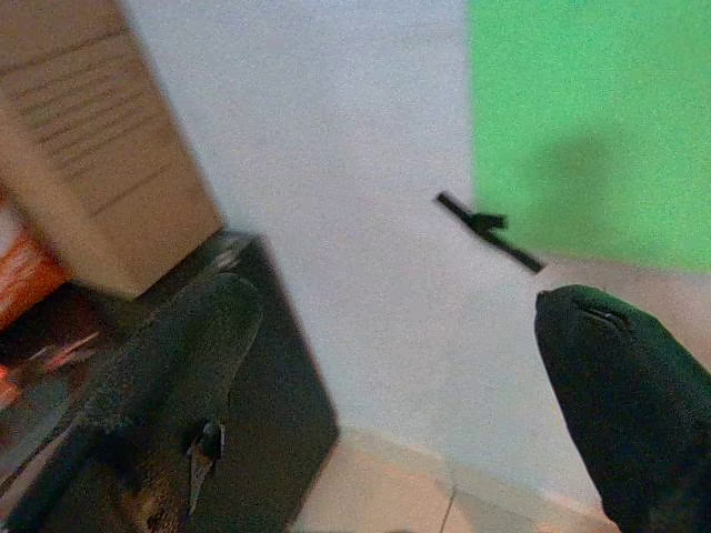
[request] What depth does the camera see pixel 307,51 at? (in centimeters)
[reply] 42.3 cm
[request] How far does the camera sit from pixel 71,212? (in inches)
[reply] 19.8 in
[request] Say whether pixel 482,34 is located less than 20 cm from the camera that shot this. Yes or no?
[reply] no
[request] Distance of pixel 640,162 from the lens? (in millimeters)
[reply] 344 mm
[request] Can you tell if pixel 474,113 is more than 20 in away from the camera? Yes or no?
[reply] no
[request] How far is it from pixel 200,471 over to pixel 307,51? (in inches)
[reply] 16.6 in
